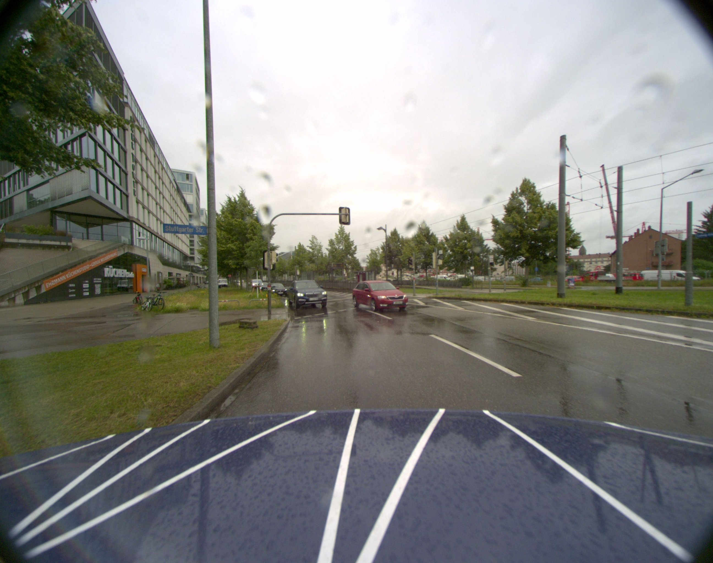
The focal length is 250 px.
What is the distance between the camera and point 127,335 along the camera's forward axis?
26.6 feet

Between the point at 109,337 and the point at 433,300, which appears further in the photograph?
the point at 433,300

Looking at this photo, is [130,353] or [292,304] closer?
[130,353]

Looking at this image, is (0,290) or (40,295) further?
(40,295)

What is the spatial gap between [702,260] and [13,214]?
133 metres

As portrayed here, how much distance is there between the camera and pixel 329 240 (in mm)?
32530

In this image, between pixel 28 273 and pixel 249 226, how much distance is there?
16072 millimetres

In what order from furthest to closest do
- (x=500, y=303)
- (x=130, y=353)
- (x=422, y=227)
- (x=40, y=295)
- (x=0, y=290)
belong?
(x=422, y=227) > (x=40, y=295) > (x=0, y=290) > (x=500, y=303) > (x=130, y=353)

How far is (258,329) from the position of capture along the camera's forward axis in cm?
861

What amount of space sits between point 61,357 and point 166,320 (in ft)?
18.4

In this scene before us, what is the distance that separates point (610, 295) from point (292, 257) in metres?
53.6

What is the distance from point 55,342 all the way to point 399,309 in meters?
12.2

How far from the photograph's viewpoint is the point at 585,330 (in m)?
6.81

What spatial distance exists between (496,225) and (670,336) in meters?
34.4

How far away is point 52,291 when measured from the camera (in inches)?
754

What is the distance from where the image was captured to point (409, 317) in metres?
10.2

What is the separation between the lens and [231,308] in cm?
1421

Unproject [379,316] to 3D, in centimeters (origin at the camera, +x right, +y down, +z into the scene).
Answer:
(93, 140, 1087)

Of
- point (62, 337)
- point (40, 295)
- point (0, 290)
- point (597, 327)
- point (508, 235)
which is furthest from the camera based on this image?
point (508, 235)

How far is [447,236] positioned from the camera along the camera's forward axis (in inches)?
1738

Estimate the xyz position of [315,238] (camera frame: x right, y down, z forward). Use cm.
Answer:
(-703, -752, 4146)

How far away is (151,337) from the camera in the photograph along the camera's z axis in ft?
25.4

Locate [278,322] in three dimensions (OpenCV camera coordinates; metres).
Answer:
(-3.15, 1.53, 9.91)
